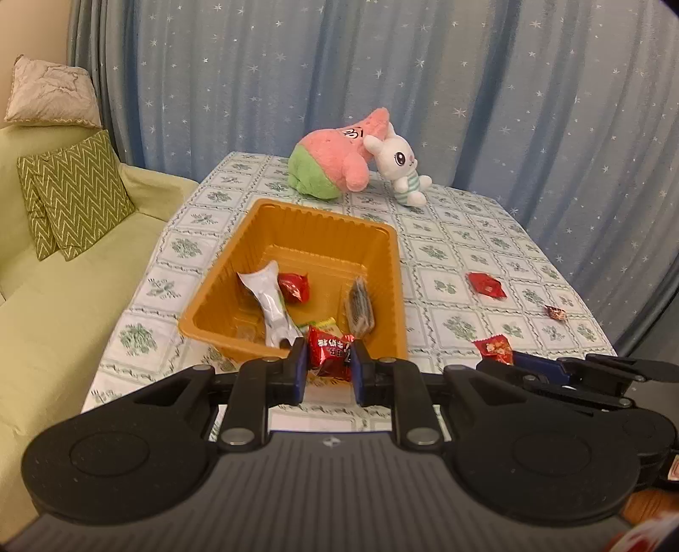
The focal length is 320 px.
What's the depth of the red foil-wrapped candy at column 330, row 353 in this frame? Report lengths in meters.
I'd estimate 0.138 m.

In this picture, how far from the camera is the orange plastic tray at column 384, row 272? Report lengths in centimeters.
Looks like 40.5 cm.

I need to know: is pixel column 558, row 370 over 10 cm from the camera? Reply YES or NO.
YES.

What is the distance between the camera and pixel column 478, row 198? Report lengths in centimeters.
83.9 cm from the camera.

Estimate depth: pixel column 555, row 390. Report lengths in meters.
About 0.124 m.

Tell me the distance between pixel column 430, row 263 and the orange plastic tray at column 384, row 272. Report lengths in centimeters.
Around 15.0 cm.

